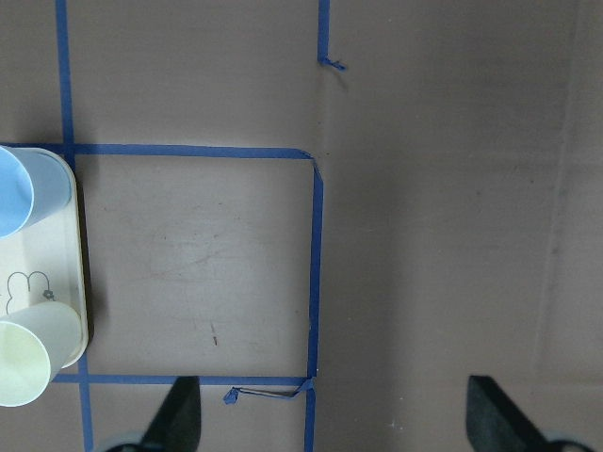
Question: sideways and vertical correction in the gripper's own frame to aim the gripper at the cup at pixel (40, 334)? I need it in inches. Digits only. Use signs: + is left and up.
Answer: [9.3, -2.2]

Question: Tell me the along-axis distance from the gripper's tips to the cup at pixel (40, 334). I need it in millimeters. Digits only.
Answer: 202

